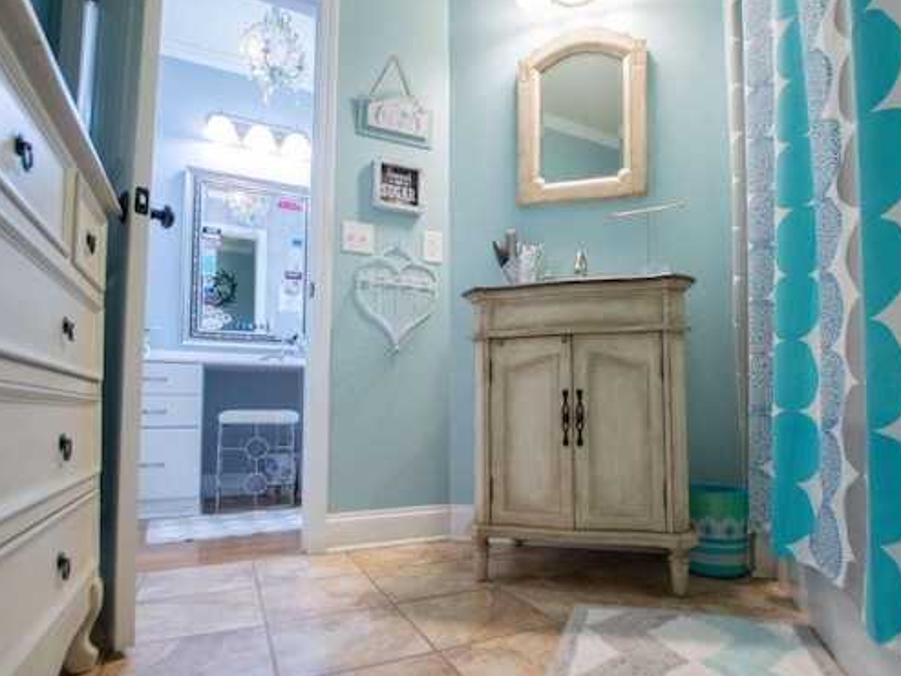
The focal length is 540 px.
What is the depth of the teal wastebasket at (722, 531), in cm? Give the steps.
Endpoints: (718, 485), (719, 578)
True size: about 28.7 cm
Size in pixels = sqrt((719 - 718)^2 + (578 - 485)^2) = 93 px
Depth = focal length * true size / size in pixels = 540 * 28.7 / 93 = 166.6 cm
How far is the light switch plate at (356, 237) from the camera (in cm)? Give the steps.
Endpoints: (357, 221), (357, 254)
True size: about 12.5 cm
Size in pixels = 254 - 221 = 33 px
Depth = focal length * true size / size in pixels = 540 * 12.5 / 33 = 204.5 cm
